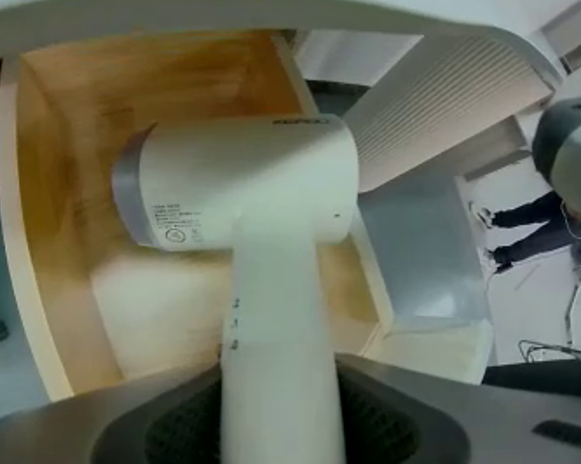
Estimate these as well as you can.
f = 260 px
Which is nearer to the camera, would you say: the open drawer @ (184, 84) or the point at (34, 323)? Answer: point at (34, 323)
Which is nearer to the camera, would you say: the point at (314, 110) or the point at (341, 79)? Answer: point at (314, 110)
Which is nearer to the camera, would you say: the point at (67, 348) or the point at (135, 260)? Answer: point at (67, 348)
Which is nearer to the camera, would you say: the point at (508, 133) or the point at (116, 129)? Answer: point at (116, 129)
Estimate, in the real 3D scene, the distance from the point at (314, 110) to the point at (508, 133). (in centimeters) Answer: 180.8
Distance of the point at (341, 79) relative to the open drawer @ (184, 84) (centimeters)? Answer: 111.2
